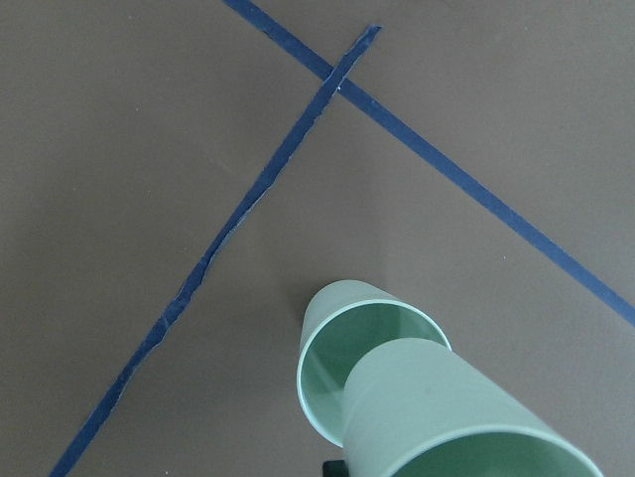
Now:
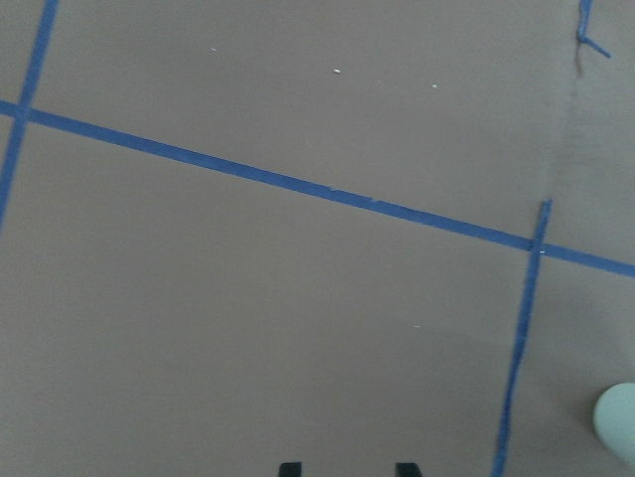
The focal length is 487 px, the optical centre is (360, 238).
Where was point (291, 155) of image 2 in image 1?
out of view
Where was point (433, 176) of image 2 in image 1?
out of view
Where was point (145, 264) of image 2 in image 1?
out of view
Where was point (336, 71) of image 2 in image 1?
out of view
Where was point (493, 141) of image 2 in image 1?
out of view
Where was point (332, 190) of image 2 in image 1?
out of view
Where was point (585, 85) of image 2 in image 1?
out of view
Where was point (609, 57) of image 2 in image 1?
out of view
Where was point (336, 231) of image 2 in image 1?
out of view
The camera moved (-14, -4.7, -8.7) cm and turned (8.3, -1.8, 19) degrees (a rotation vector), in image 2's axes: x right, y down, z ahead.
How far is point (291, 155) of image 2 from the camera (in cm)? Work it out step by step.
In image 1: out of view, so can't triangulate
Estimated depth ≈ 37.8 cm
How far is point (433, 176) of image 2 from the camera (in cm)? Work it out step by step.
In image 1: out of view, so can't triangulate
Estimated depth ≈ 39.2 cm
